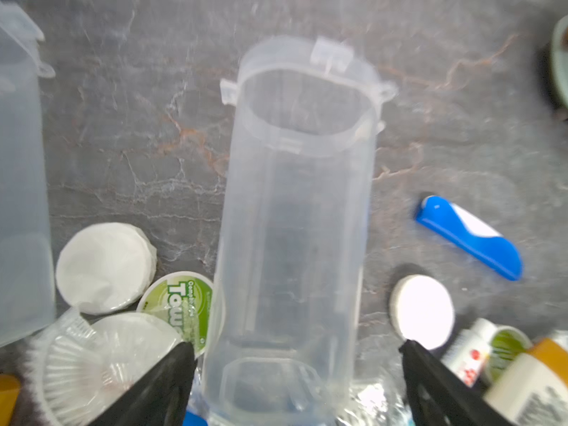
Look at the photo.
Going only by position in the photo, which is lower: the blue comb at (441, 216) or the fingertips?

The fingertips

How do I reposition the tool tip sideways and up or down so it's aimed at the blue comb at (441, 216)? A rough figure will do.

Right by 11 centimeters; up by 0 centimeters

